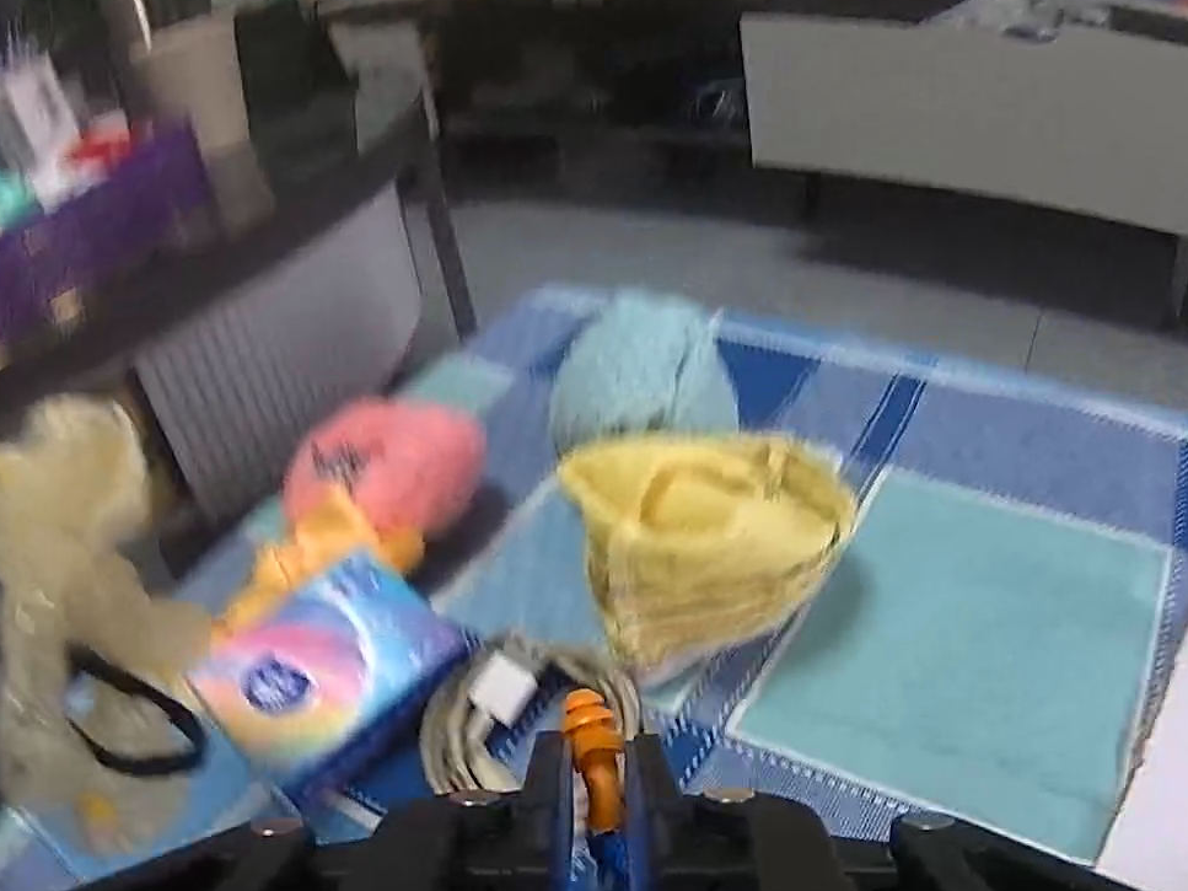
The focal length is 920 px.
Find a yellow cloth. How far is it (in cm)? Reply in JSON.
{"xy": [710, 538], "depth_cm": 24.7}
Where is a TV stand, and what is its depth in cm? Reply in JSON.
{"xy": [779, 57], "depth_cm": 103.6}
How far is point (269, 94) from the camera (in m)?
0.710
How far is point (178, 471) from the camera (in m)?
0.615
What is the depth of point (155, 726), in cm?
20.0
